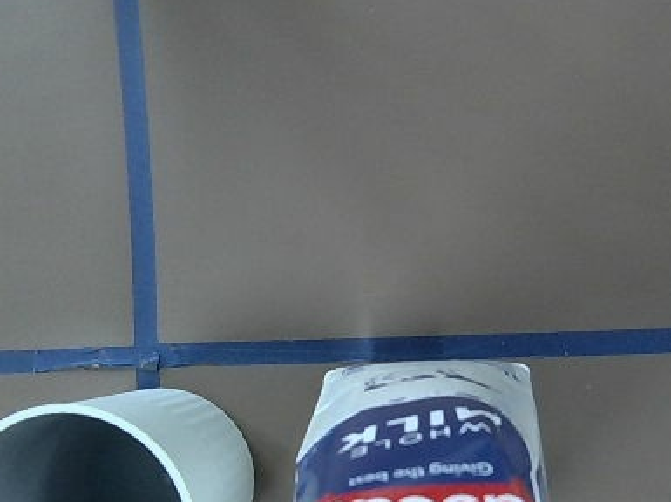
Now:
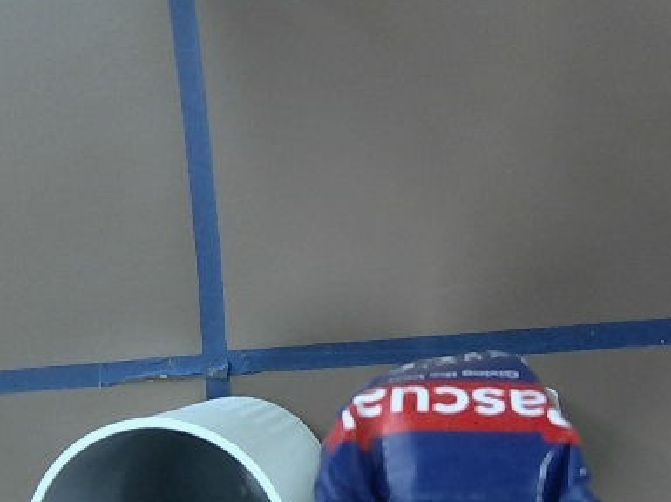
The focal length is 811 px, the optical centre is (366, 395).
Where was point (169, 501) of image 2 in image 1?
[95, 486]
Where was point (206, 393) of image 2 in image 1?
[136, 383]
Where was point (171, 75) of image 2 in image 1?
[114, 77]
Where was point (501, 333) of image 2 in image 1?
[418, 339]
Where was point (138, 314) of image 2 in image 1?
[73, 305]
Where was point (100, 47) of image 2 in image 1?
[46, 47]
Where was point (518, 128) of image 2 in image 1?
[440, 146]
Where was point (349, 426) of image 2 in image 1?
moved
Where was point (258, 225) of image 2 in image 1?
[192, 225]
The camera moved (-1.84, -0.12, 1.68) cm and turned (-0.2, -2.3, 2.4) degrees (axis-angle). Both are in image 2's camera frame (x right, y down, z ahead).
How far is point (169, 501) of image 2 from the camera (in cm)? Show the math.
In image 1: (95, 486)
Lens distortion: small
Corrected for the turn = (95, 486) rotated by (0.2, 2.3, -2.4) degrees = (135, 492)
Disparity in x = 135 - 169 = -34 px
Pixels from centre = 135 - 366 = -231 px
Depth = (focal length × move right - pixels from centre × move ahead) / disparity = (811 × (-1.84) - (-231) × 1.68) / (-34) = (-1492.24 - (-388.08)) / (-34) = -1104.16 / (-34) = 32.5 cm
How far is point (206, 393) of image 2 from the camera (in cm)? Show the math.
In image 1: (136, 383)
Lens distortion: small
Corrected for the turn = (136, 383) rotated by (0.2, 2.3, -2.4) degrees = (170, 389)
Disparity in x = 170 - 206 = -36 px
Pixels from centre = 170 - 366 = -196 px
Depth = (focal length × move right - pixels from centre × move ahead) / disparity = (811 × (-1.84) - (-196) × 1.68) / (-36) = (-1492.24 - (-329.28)) / (-36) = -1162.96 / (-36) = 32.3 cm
